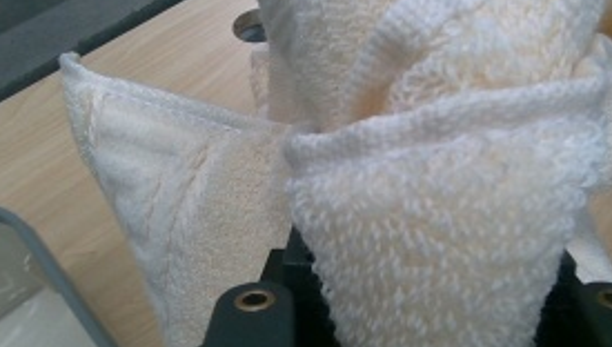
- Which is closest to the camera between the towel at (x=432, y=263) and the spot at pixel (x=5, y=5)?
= towel at (x=432, y=263)
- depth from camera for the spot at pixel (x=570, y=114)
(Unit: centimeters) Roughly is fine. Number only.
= 7
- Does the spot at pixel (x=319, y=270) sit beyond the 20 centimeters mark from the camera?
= no
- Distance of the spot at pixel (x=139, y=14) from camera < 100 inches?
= yes
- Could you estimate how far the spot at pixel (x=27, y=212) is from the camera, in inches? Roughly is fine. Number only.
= 15
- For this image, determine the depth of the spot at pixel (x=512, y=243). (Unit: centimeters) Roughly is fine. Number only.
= 7
